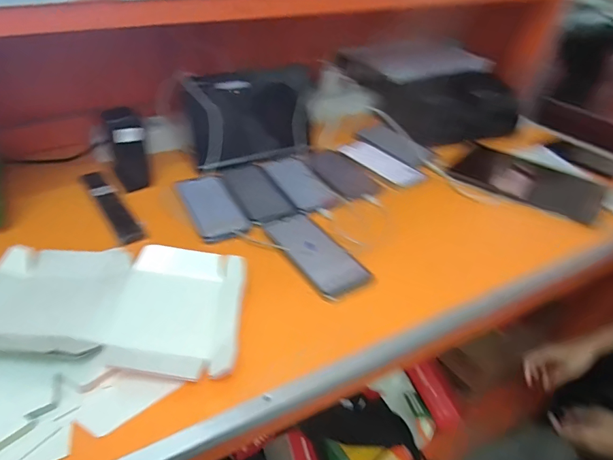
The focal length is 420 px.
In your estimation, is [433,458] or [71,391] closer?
[71,391]

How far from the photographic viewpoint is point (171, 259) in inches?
20.31

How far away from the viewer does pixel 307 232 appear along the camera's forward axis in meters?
0.62

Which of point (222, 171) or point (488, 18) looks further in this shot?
point (488, 18)

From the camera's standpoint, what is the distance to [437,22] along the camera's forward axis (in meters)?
1.09

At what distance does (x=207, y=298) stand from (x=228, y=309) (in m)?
0.03

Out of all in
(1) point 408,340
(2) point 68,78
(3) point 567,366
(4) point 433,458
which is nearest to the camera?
(1) point 408,340

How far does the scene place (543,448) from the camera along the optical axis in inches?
48.34

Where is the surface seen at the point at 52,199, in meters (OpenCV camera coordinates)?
(-0.403, -0.049, 0.621)

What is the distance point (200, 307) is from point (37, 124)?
0.48 meters

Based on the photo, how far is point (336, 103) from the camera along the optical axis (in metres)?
1.02

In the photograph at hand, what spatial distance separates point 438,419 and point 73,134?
41.09 inches

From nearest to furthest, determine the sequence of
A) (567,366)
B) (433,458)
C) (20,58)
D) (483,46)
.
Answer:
(20,58) → (567,366) → (433,458) → (483,46)

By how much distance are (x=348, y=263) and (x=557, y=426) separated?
58.7cm

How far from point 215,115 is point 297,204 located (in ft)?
0.69

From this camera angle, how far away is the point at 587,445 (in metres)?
0.79

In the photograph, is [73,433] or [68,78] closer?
[73,433]

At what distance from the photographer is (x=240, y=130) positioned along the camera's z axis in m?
0.74

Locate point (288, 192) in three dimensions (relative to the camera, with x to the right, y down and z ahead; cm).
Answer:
(-3.2, -6.2, 68.6)

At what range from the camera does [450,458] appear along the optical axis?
107.2 cm

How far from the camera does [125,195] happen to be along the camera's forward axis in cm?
65.9

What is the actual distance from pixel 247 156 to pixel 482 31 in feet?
2.51

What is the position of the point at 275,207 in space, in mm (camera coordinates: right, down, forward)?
(-51, -36, 658)
